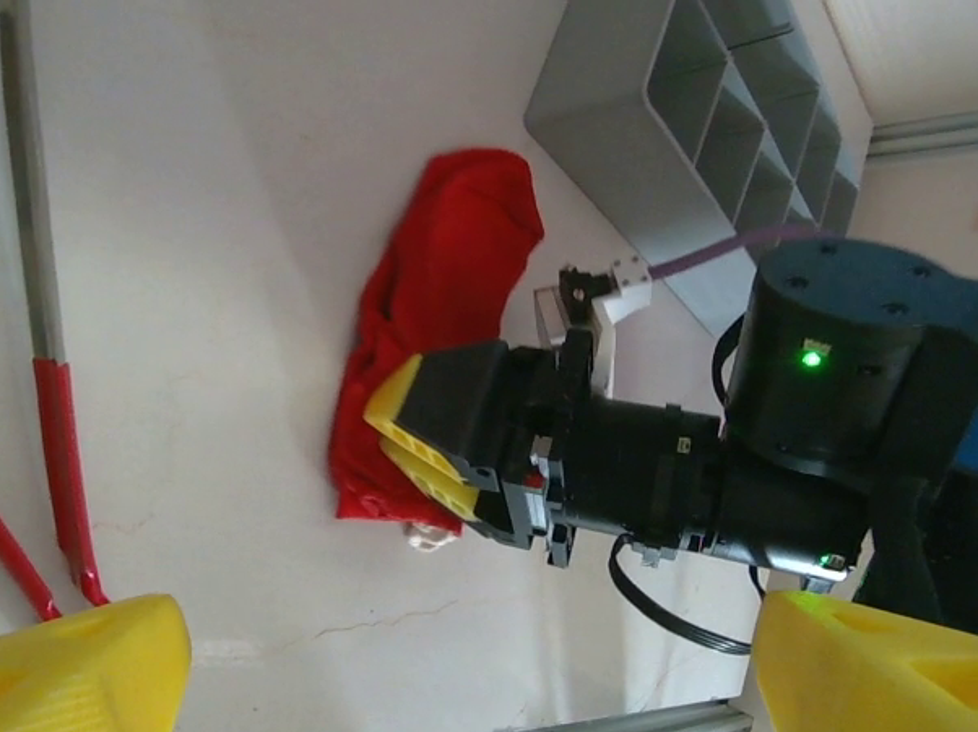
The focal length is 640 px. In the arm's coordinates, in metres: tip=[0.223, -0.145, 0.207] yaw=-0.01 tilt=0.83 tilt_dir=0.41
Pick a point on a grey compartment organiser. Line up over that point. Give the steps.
Grey compartment organiser: at (683, 112)
Spot straight below the gripper: (90, 437)
Gap right in the image: about 0.301 m
Gap up in the image: about 0.153 m
Image right, in the arm's axes = (cos(yaw), sin(yaw)) = (cos(-0.01), sin(-0.01)) = (1.000, -0.010)
Image up, in the arm's axes = (-sin(yaw), cos(yaw)) = (0.010, 1.000)
Move = gap right * image right + gap up * image up = 0.301 * (1.000, -0.010) + 0.153 * (0.010, 1.000) = (0.303, 0.150) m
Target = tip + move = (0.223, -0.145) + (0.303, 0.150) = (0.526, 0.005) m
Distance to move = sqrt(0.303^2 + 0.150^2) = 0.338 m
Already lined up (within 0.02 m)? 0.338 >= 0.02, so no
